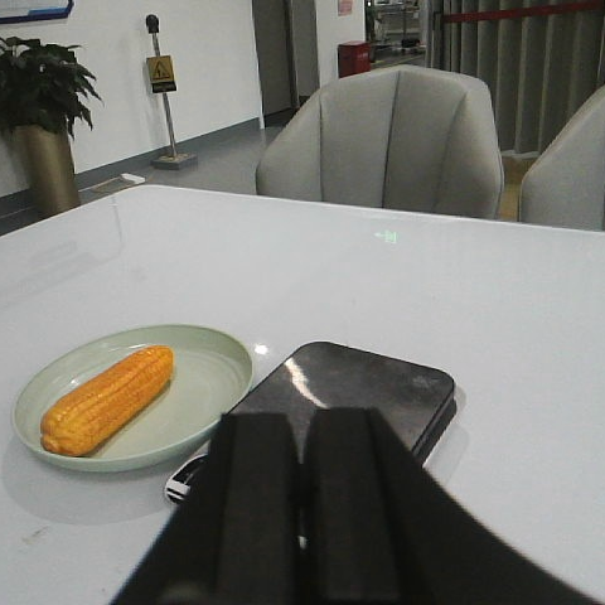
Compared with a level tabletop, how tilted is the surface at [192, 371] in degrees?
about 3°
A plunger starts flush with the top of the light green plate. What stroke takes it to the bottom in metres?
about 0.02 m
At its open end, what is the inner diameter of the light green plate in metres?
about 0.19 m
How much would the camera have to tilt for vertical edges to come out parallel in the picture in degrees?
about 26°
